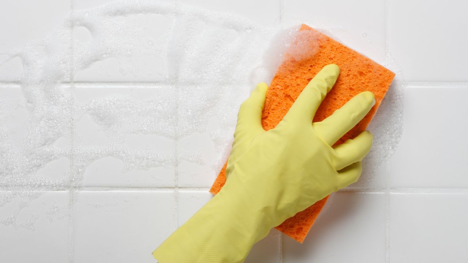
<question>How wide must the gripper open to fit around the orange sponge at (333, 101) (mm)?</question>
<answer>roughly 105 millimetres</answer>
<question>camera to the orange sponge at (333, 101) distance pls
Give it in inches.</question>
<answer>18.2 inches.</answer>
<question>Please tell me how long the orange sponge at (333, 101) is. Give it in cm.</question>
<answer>19.5 centimetres end to end.</answer>
